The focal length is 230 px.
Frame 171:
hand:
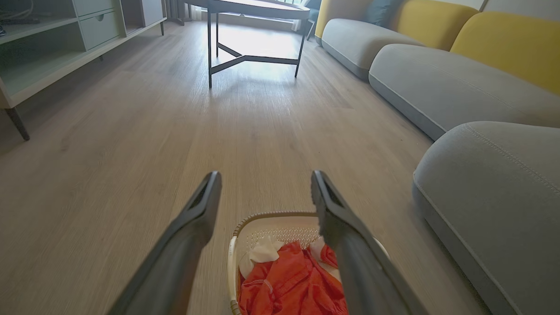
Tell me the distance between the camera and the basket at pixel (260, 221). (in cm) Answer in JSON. {"value_cm": 50.0}
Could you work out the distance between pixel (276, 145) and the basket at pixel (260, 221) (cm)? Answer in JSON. {"value_cm": 52.3}
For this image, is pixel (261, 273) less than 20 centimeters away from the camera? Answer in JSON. {"value": false}
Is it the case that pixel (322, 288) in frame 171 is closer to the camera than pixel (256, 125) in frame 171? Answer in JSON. {"value": true}
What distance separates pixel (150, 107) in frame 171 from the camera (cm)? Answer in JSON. {"value_cm": 108.1}
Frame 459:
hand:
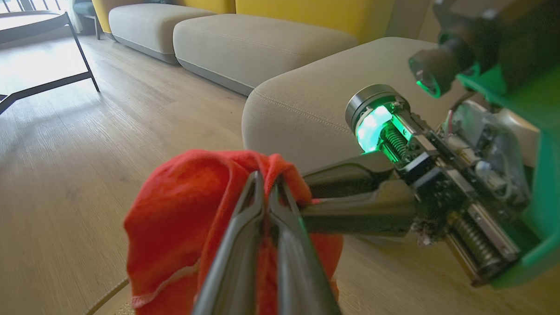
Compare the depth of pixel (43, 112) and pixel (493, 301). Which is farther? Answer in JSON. {"value": "pixel (43, 112)"}
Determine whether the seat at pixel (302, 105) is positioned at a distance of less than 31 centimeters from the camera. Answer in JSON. {"value": false}
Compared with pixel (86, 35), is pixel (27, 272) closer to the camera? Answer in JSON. {"value": true}
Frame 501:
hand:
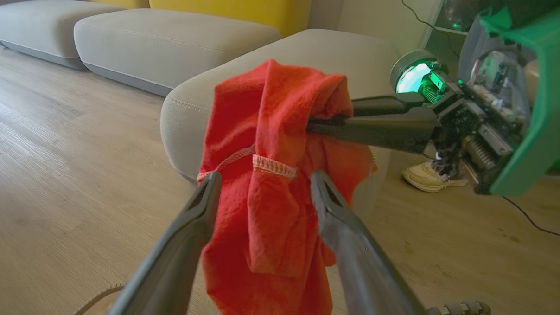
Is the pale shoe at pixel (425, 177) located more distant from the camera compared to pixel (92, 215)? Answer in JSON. {"value": true}
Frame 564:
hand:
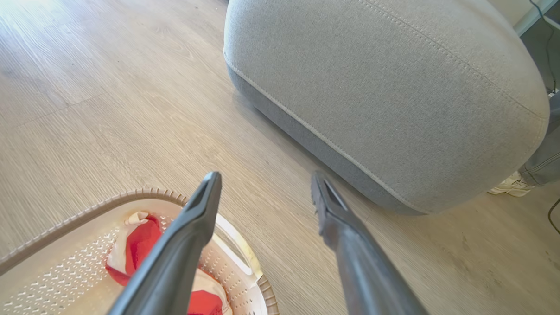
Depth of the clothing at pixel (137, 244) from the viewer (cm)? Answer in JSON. {"value_cm": 26.2}
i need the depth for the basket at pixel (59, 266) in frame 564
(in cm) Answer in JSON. {"value_cm": 22.3}
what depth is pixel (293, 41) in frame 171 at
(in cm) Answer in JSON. {"value_cm": 270.5}
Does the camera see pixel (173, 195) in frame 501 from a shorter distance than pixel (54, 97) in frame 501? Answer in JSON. {"value": true}
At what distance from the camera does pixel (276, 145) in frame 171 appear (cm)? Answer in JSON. {"value_cm": 98.6}
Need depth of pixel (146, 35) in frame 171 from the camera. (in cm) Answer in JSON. {"value_cm": 203.2}
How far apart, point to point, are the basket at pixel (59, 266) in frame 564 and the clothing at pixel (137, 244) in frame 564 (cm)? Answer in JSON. {"value_cm": 7.5}
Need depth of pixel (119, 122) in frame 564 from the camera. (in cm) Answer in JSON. {"value_cm": 45.4}
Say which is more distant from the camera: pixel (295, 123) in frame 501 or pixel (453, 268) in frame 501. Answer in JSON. {"value": "pixel (453, 268) in frame 501"}
